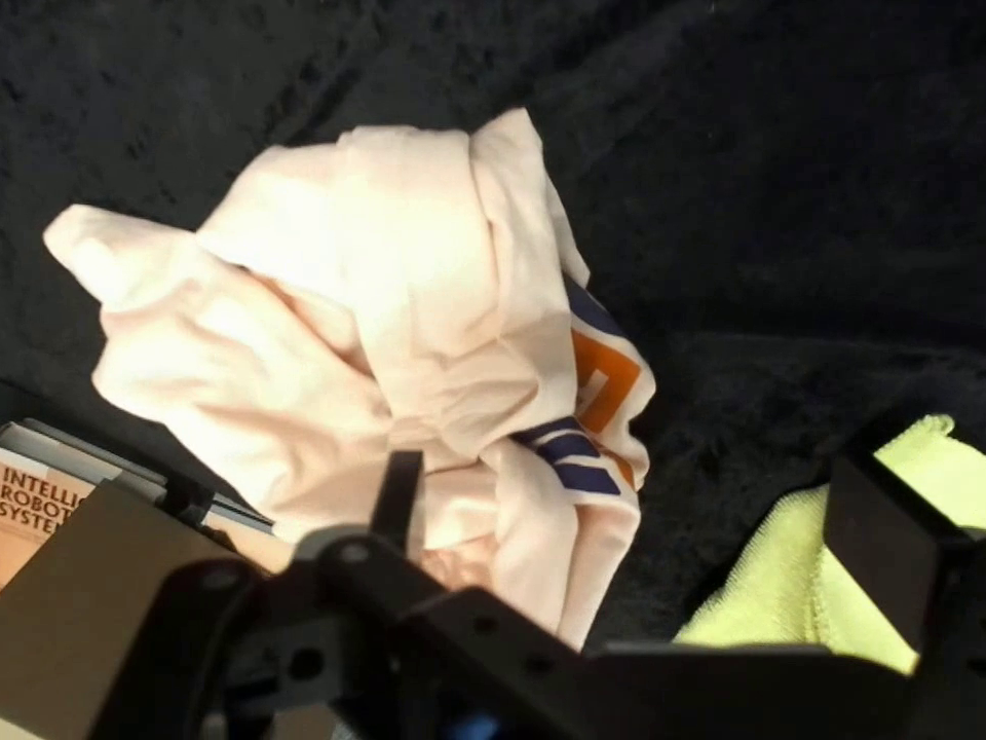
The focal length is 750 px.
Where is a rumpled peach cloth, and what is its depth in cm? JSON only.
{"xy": [371, 338], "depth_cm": 26.3}
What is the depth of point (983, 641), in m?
0.09
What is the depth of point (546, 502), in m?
0.23
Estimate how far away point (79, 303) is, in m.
0.32
